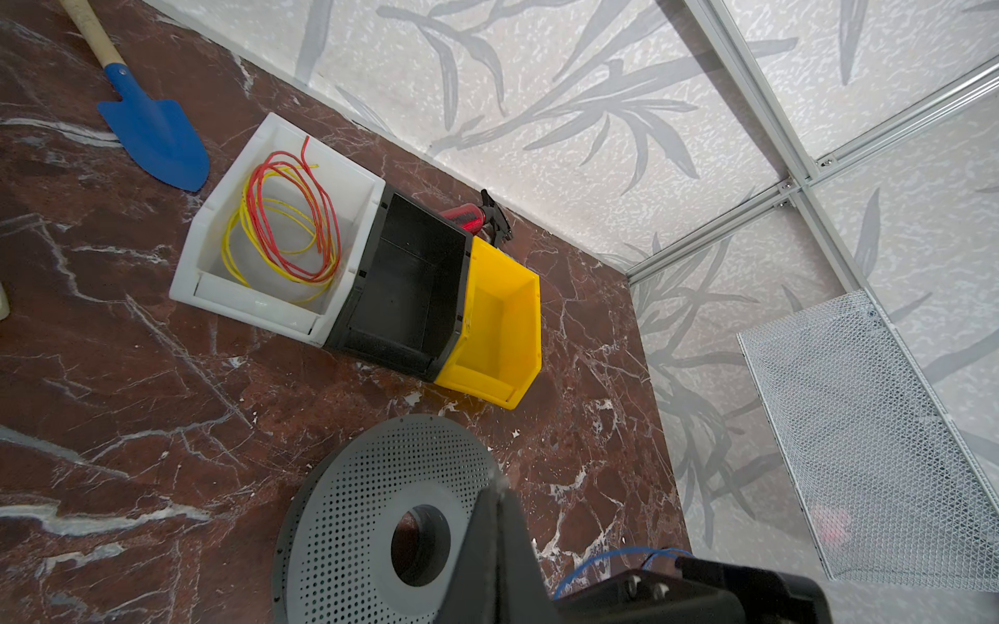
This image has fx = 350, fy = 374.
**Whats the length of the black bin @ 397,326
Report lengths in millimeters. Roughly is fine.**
183 mm

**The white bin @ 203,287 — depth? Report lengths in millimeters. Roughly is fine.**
287 mm

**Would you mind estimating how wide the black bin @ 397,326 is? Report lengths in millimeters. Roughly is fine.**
118 mm

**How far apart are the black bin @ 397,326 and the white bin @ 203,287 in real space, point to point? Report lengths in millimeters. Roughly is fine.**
188 mm

